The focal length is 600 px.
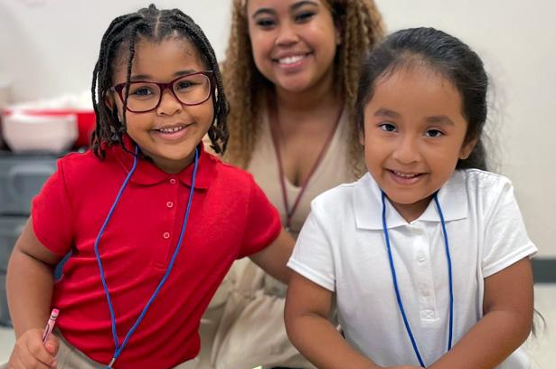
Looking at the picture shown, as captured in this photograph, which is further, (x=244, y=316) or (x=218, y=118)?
(x=244, y=316)

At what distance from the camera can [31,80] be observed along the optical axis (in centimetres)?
250

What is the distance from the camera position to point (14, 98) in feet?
8.28

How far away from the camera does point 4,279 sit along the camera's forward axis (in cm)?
226

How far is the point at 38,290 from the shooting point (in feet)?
3.43

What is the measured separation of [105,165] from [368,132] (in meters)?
0.45

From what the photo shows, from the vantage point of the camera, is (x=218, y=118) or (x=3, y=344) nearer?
(x=218, y=118)

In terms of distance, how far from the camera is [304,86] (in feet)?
4.71

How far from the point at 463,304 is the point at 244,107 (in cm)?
78

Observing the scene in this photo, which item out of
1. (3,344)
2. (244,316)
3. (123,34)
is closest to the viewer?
(123,34)

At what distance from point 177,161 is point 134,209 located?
0.37 feet

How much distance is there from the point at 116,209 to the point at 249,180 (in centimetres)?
25

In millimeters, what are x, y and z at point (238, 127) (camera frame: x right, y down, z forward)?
(-100, -144, 1518)

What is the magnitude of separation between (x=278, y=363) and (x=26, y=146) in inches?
55.0

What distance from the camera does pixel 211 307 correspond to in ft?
4.41

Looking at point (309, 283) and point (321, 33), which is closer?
point (309, 283)

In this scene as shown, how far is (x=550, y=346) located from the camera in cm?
202

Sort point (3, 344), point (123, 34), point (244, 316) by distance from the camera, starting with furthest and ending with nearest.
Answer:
point (3, 344)
point (244, 316)
point (123, 34)

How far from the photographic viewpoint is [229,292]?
1398 mm

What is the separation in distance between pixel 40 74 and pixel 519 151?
1990mm

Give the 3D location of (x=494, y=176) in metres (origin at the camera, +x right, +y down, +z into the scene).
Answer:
(0.37, -0.01, 1.03)

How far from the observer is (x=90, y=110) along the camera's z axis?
222 centimetres

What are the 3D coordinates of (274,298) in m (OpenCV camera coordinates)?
(-0.01, 0.26, 1.38)
